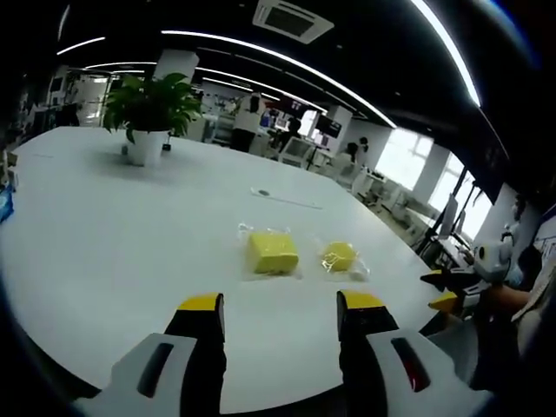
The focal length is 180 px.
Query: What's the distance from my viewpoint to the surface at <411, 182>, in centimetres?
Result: 418.2
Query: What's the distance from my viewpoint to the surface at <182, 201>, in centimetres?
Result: 43.3
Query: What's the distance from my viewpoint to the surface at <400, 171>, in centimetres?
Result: 454.1
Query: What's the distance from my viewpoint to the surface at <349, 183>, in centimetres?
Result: 326.6
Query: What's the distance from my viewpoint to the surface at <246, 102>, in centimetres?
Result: 251.8
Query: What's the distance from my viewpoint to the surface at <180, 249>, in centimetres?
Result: 29.7
